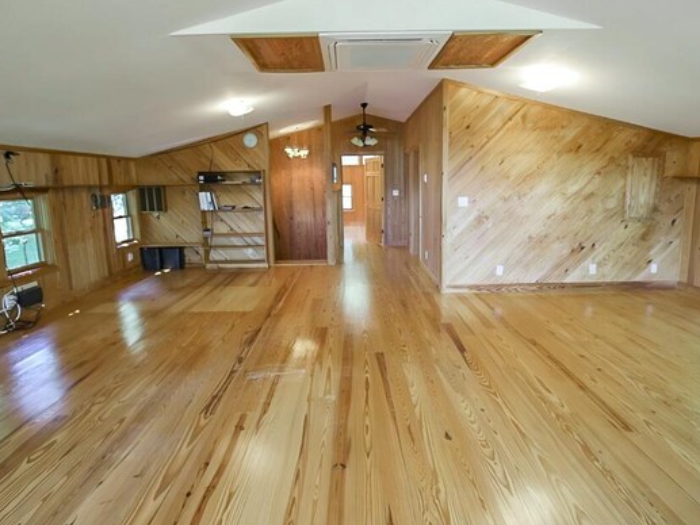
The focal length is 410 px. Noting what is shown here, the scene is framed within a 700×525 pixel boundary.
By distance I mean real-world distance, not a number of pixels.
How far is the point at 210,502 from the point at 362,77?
4.70 metres

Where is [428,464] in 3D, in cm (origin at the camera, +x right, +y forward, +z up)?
(40, 211, -103)

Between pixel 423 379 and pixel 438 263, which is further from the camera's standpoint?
pixel 438 263

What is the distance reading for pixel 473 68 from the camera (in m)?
4.07

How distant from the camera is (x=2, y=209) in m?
4.43

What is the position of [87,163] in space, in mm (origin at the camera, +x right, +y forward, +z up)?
(-3588, 5563, 1363)

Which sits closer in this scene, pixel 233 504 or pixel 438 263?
pixel 233 504

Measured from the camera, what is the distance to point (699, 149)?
5.03 m

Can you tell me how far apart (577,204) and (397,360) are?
3.60 metres

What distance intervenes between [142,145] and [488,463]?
5990mm

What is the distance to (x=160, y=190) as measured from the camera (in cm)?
710

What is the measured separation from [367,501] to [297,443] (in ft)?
1.86

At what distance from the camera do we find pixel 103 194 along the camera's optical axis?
239 inches

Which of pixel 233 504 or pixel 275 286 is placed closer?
pixel 233 504

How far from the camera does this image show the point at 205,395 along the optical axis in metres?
2.83

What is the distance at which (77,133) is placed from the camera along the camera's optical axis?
4391 mm

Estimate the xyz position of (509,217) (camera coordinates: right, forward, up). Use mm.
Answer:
(2091, 5320, 597)

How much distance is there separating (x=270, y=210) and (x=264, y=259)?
2.92ft

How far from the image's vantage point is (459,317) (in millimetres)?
4378

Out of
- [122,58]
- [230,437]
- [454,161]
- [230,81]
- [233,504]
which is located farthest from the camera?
[454,161]

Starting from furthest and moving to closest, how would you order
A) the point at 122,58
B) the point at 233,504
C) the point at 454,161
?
the point at 454,161, the point at 122,58, the point at 233,504

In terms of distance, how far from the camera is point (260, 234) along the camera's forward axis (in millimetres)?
7361

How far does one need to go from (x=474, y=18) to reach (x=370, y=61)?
103cm
